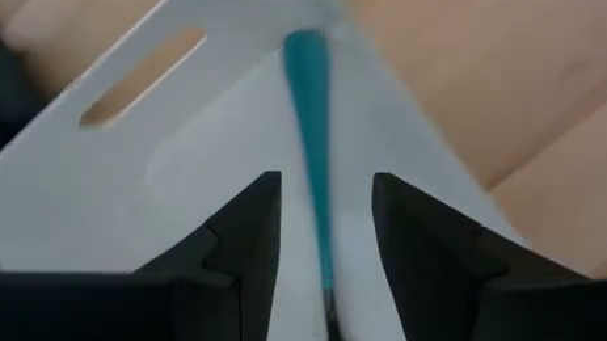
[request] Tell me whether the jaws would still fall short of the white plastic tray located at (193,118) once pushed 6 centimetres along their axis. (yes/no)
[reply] Yes
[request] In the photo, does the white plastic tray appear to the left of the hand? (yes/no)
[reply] Yes
